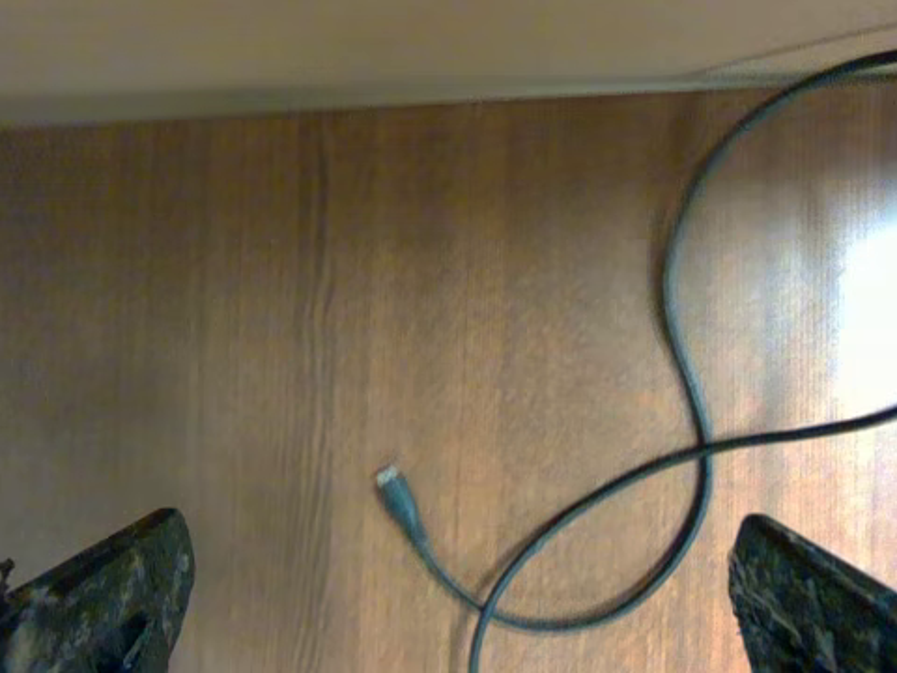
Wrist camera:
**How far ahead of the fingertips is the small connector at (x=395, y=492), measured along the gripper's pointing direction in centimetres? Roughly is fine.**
roughly 21 centimetres

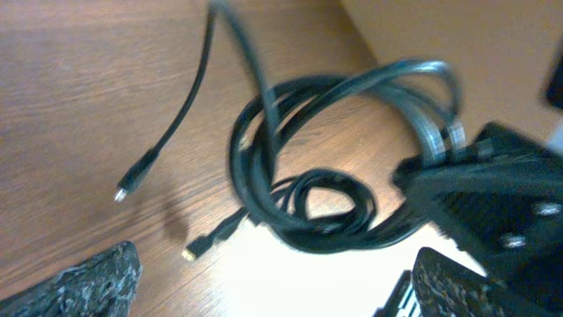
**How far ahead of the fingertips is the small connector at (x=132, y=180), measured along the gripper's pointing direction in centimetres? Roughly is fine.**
roughly 21 centimetres

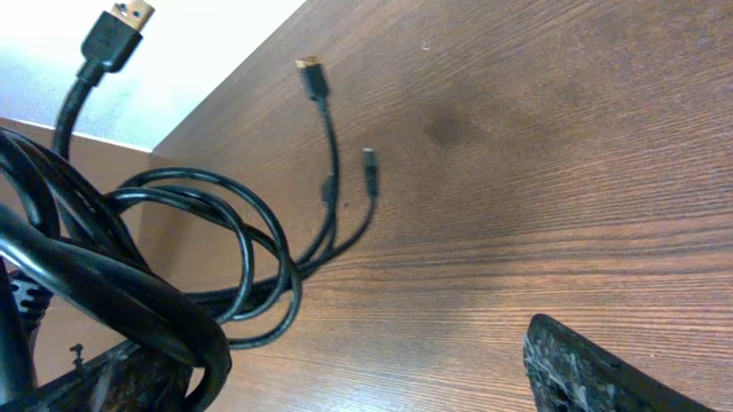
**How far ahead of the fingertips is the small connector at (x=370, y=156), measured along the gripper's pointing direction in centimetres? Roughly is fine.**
roughly 28 centimetres

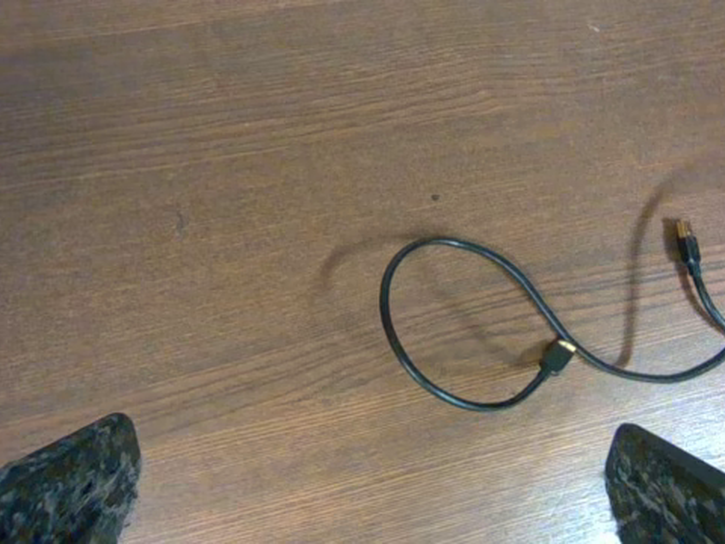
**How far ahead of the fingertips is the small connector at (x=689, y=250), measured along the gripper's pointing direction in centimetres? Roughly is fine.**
roughly 25 centimetres

